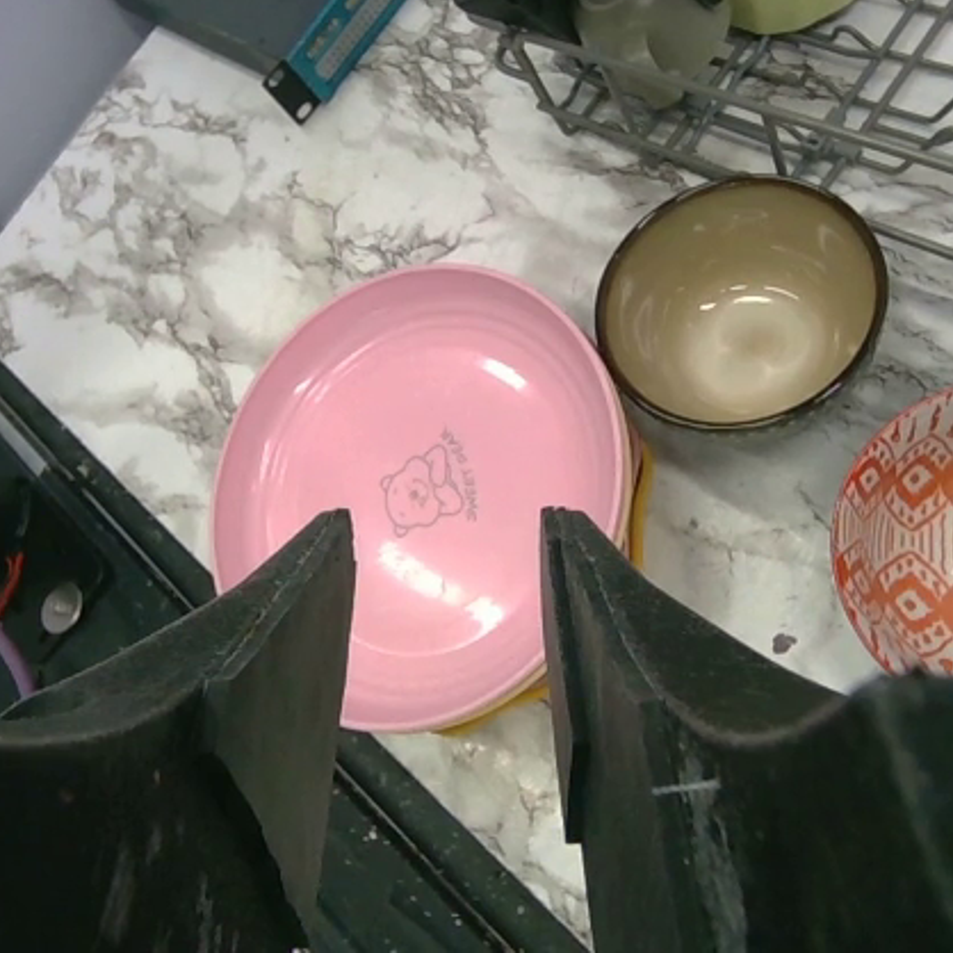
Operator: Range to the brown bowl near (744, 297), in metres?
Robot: 0.397 metres.
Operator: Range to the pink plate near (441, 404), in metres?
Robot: 0.402 metres.
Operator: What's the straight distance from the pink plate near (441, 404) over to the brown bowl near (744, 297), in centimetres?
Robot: 14.3 centimetres.
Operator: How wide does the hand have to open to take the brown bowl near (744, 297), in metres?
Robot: 0.111 metres.
